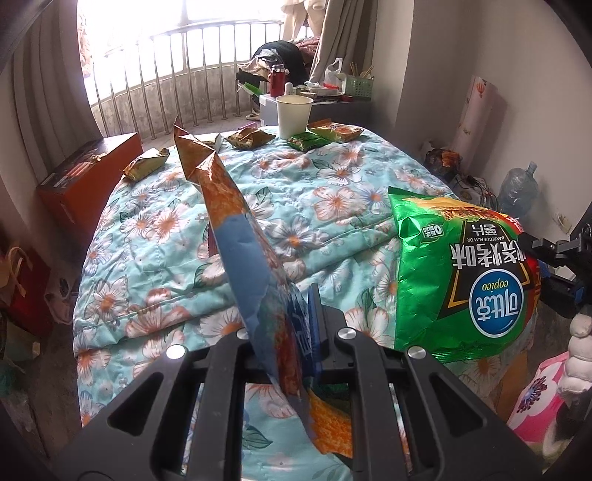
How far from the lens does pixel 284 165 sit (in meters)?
0.350

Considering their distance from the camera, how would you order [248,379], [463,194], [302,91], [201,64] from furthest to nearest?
[201,64] → [463,194] → [302,91] → [248,379]

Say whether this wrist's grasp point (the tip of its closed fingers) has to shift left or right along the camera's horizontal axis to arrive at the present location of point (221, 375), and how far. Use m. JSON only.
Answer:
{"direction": "left", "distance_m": 0.022}

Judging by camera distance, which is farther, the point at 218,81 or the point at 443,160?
the point at 218,81

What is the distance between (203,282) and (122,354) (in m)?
0.119

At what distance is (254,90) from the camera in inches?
50.78

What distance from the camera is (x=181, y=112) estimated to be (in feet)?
5.683

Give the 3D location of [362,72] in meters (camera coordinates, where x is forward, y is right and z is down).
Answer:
(1.049, 0.381, -0.953)

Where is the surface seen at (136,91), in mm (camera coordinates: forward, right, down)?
(1337, -1438, -1277)

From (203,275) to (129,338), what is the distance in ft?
0.347

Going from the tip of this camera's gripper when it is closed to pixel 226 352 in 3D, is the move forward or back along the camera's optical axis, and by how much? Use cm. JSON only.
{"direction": "back", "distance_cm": 6.4}

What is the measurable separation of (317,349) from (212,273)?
0.537 feet

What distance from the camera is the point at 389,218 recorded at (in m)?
0.277

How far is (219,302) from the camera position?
7.69 inches

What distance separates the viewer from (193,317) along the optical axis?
183 millimetres

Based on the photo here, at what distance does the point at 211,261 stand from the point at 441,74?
5.753 feet

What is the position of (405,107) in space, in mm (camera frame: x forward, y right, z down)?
(1125, 659, -780)

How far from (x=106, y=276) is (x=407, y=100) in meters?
1.538

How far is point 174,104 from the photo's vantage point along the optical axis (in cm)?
163.7

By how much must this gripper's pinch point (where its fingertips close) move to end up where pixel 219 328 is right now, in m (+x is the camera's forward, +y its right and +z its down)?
(0.049, -0.068, 0.047)

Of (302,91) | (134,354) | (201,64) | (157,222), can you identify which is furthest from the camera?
(201,64)

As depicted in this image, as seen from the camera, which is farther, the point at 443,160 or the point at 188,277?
the point at 443,160

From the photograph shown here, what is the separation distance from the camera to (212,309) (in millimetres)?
191

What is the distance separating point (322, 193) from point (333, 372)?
26.1cm

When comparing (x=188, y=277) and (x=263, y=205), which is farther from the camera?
(x=263, y=205)

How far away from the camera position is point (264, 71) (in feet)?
4.227

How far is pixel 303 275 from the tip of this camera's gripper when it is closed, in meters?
0.093
